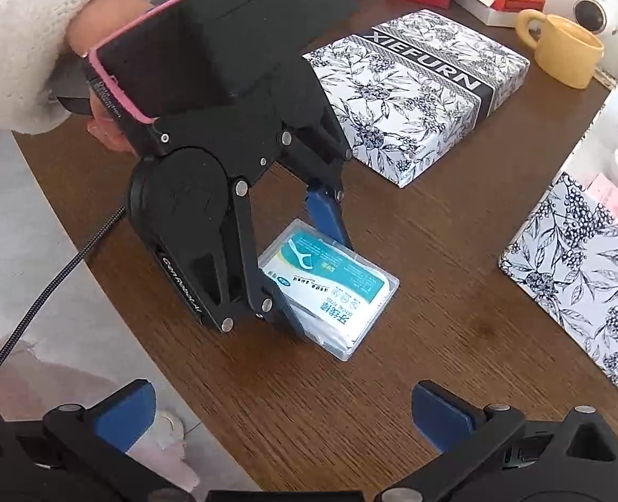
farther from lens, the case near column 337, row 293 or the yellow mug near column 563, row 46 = yellow mug
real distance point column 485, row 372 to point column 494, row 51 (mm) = 394
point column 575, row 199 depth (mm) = 210
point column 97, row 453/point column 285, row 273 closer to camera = point column 97, row 453
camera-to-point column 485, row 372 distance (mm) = 243
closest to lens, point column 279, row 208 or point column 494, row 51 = point column 279, row 208
